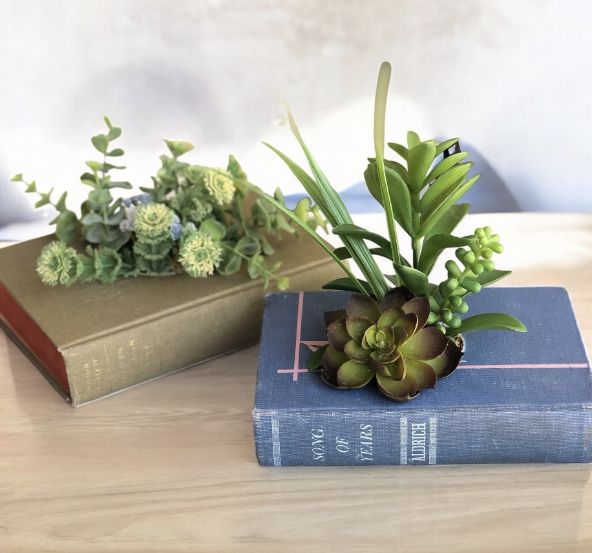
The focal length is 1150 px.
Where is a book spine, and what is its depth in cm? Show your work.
Position in the image: (176, 339)
Endpoints: (70, 382), (341, 273)
Apparent size = sqrt((341 - 70)**2 + (382 - 273)**2) = 292 px
True size ~ 19.9 cm
Depth = focal length * true size / apparent size = 1150 * 19.9 / 292 = 78.4 cm
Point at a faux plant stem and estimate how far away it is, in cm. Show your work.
Position in the image: (380, 152)
Endpoints: (380, 67), (397, 278)
Apparent size = sqrt((397 - 380)**2 + (278 - 67)**2) = 212 px
True size ~ 11.6 cm
Depth = focal length * true size / apparent size = 1150 * 11.6 / 212 = 62.9 cm
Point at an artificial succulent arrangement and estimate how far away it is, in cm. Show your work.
Position in the image: (407, 297)
Endpoints: (389, 64), (402, 400)
Apparent size = sqrt((402 - 389)**2 + (400 - 64)**2) = 336 px
True size ~ 19.9 cm
Depth = focal length * true size / apparent size = 1150 * 19.9 / 336 = 68.1 cm
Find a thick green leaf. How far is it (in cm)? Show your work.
Position in the image: (302, 226)
Endpoints: (232, 177), (385, 286)
Apparent size = sqrt((385 - 232)**2 + (286 - 177)**2) = 188 px
True size ~ 11.2 cm
Depth = focal length * true size / apparent size = 1150 * 11.2 / 188 = 68.5 cm
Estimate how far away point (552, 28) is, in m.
1.048
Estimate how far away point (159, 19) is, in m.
1.059
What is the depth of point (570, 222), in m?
1.012
